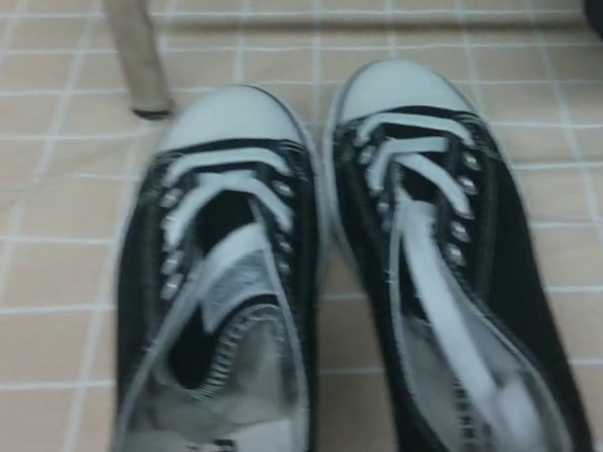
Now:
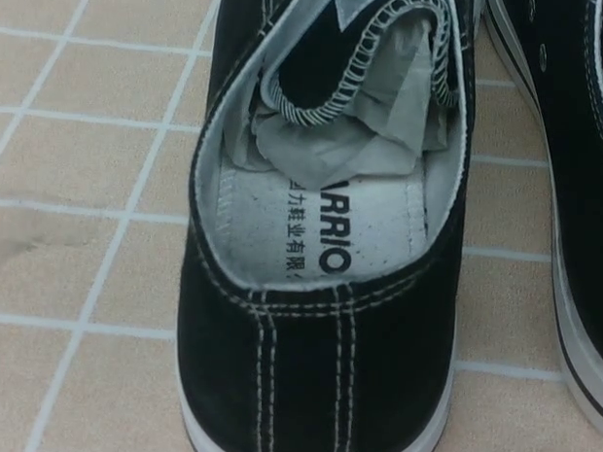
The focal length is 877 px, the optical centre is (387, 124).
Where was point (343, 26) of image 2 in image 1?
[209, 330]
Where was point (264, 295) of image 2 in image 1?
out of view
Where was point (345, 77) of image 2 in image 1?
[218, 361]
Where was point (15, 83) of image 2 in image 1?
out of view
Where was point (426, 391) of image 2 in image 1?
out of view
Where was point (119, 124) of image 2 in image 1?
[45, 388]
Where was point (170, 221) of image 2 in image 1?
out of view
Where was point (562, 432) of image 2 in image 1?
out of view
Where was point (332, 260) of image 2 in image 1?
out of view
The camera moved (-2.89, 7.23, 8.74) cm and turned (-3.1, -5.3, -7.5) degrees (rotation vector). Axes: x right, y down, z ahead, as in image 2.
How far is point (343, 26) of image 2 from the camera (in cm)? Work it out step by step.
Match in image 1: (209, 330)
Lens distortion: small
Corrected for the turn = (209, 330) rotated by (3.1, 5.3, 7.5) degrees = (272, 259)
Parallax in y = 259 − 26 = 233 px
Pixels from centre = 259 − 124 = 135 px
Depth = (focal length × move down − pixels from centre × move ahead) ÷ parallax = (877 × 7.23 − 135 × 8.74) ÷ 233 = (6340.71 − 1179.9) ÷ 233 = 5160.81 ÷ 233 = 22.1 cm
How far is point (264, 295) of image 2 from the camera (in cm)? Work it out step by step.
Match in image 1: out of view, so can't triangulate
Depth by eye ≈ 15.4 cm
